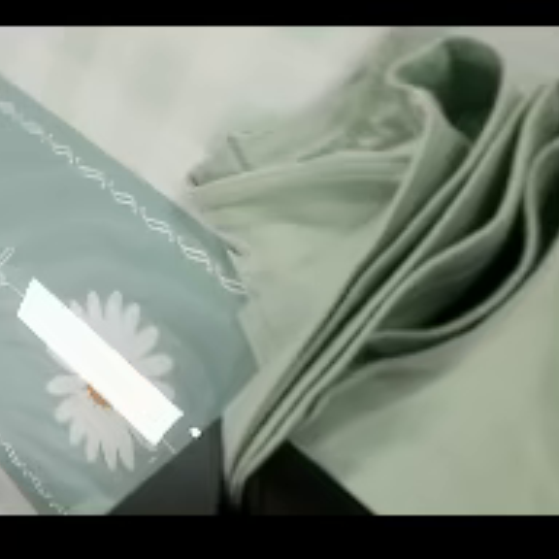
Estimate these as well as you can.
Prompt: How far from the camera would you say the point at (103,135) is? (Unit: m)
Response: approx. 0.493 m

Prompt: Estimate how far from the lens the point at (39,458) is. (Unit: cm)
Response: approx. 50.6 cm

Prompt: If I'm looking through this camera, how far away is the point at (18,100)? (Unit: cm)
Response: approx. 53.6 cm

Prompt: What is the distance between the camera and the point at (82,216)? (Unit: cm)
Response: approx. 49.4 cm

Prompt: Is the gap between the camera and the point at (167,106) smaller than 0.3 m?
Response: no

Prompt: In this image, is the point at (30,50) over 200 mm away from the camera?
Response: yes

